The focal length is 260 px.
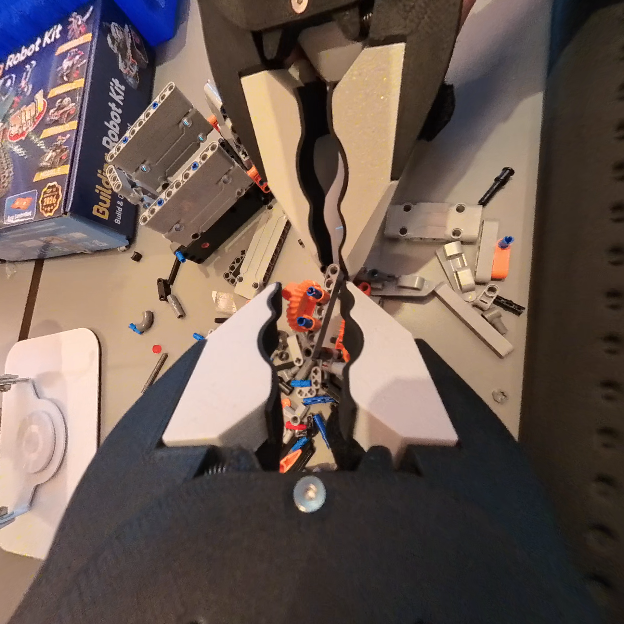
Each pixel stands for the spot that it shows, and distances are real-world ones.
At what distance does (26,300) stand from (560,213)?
21.04 inches

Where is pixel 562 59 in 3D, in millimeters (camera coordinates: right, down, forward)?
(146, -147, 153)

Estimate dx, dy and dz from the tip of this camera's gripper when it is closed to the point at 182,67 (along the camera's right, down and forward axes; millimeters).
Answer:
(-140, -248, 131)

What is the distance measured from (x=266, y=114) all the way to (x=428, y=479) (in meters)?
0.138

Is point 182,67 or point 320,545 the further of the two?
point 182,67

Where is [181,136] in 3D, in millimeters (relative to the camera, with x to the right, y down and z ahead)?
(-100, -134, 201)

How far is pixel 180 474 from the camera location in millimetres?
56

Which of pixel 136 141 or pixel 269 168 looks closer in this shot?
pixel 269 168

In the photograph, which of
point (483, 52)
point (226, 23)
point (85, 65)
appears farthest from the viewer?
point (85, 65)

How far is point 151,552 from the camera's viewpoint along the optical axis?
4.2 cm

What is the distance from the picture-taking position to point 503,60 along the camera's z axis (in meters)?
0.174

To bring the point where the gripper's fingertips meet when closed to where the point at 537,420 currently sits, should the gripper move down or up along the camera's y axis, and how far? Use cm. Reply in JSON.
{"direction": "down", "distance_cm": 7.3}

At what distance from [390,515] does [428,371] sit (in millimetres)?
44

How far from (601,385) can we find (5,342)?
0.573m

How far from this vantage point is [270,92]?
0.105 meters

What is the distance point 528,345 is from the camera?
150 millimetres

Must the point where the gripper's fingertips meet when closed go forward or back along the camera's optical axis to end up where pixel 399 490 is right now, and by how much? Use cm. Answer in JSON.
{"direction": "back", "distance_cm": 10.2}

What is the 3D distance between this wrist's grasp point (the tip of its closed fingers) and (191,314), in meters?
0.143

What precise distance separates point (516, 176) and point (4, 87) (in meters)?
0.509

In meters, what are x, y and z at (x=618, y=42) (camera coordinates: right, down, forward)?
(0.162, -0.143, 0.138)

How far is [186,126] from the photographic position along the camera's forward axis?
0.646 ft

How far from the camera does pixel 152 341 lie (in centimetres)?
25.2

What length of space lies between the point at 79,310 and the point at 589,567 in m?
0.441

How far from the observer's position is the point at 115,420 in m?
0.256

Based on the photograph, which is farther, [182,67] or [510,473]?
[182,67]

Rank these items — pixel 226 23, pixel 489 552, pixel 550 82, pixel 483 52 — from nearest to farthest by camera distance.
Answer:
pixel 489 552 < pixel 226 23 < pixel 550 82 < pixel 483 52

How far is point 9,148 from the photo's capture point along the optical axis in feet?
0.867
